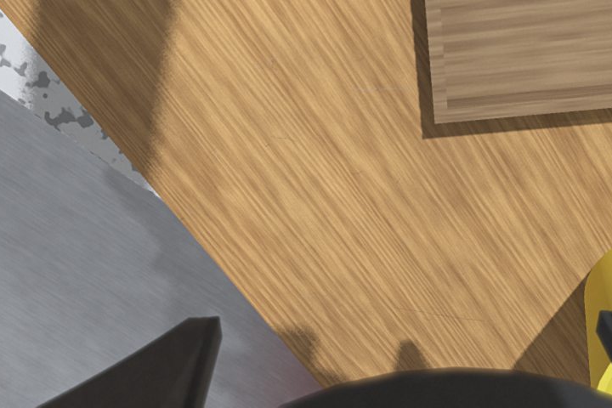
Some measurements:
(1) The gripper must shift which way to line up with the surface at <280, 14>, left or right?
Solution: For the surface at <280, 14>, it's left.
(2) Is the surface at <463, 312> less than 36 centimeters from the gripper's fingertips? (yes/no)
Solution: Yes.
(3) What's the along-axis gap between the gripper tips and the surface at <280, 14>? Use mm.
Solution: 164 millimeters ahead.
